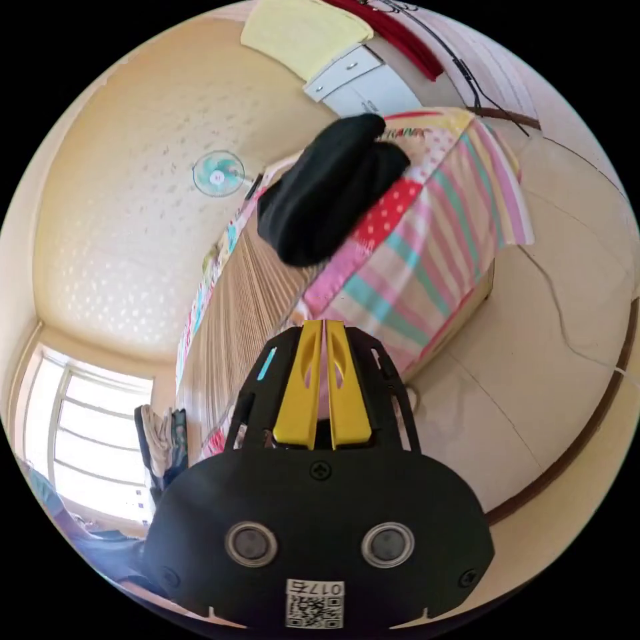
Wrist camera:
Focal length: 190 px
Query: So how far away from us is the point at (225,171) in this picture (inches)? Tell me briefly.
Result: Estimated at 37.0 inches.
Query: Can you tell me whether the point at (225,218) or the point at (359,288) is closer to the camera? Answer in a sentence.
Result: The point at (359,288) is the nearer one.
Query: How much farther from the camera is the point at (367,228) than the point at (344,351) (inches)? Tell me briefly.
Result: Estimated 5.1 inches.
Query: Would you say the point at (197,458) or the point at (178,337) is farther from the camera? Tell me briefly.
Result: The point at (178,337).
